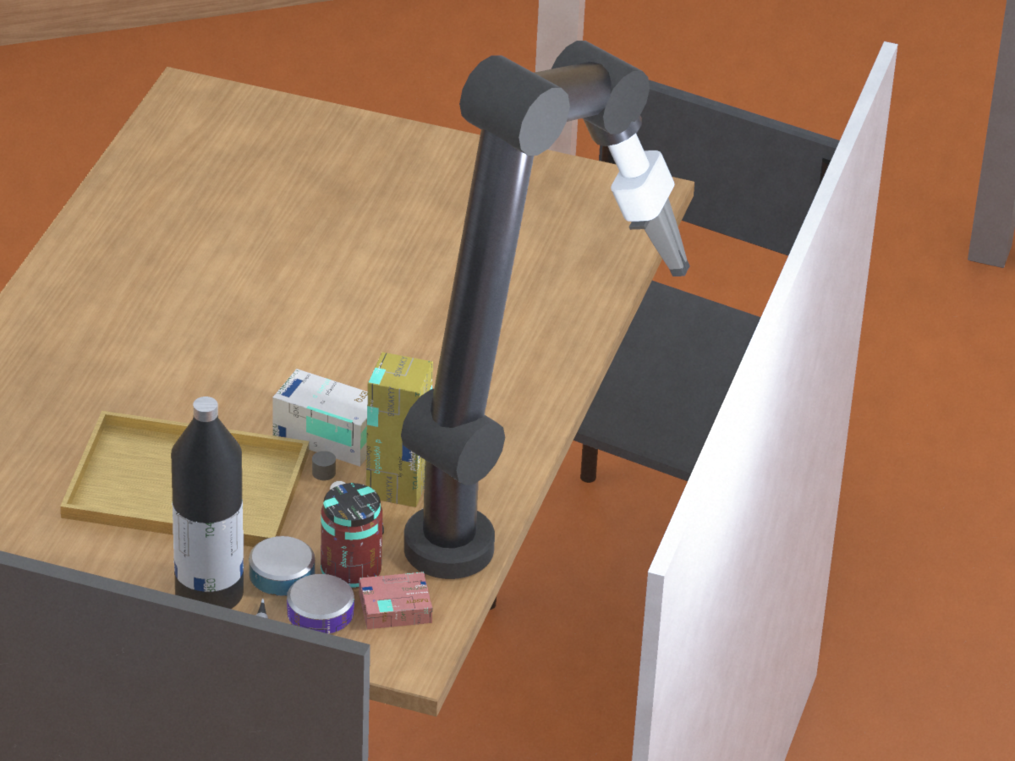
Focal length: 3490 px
The box at (386, 426) appears at a camera distance of fifteen feet.
The cylinder at (323, 465) is at a depth of fifteen feet.
Relative to the camera, the point at (299, 108) sits at a depth of eighteen feet.
